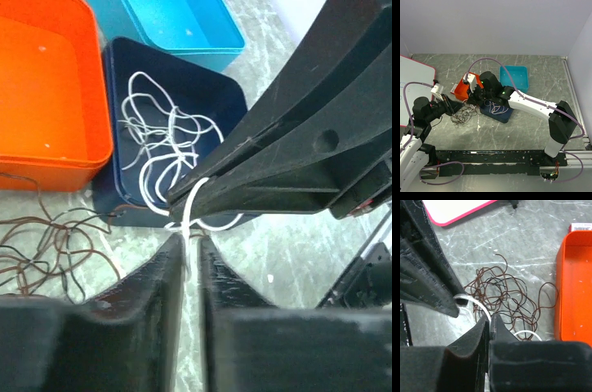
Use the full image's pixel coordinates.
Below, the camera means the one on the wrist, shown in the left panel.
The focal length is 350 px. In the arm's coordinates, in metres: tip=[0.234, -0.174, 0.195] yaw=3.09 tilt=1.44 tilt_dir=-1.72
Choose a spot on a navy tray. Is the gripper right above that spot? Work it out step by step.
Navy tray: pixel (229, 98)
Spot straight below the gripper: (58, 311)
Gap right in the picture ≈ 0.146 m
Gap up in the picture ≈ 0.282 m
Picture right, in the arm's axes = (cos(yaw), sin(yaw)) = (cos(3.09), sin(3.09)) = (-0.999, 0.052)
Picture up, in the arm's axes = (-sin(yaw), cos(yaw)) = (-0.052, -0.999)
Move = gap right × picture right + gap up × picture up = 0.146 × (-0.999, 0.052) + 0.282 × (-0.052, -0.999) = (-0.161, -0.274) m
Goal = tip + move = (0.234, -0.174) + (-0.161, -0.274) = (0.073, -0.448) m
Length of the move = √((-0.161)² + (-0.274)²) = 0.318 m
Lined up (within 0.02 m)? 0.318 ≥ 0.02, so no
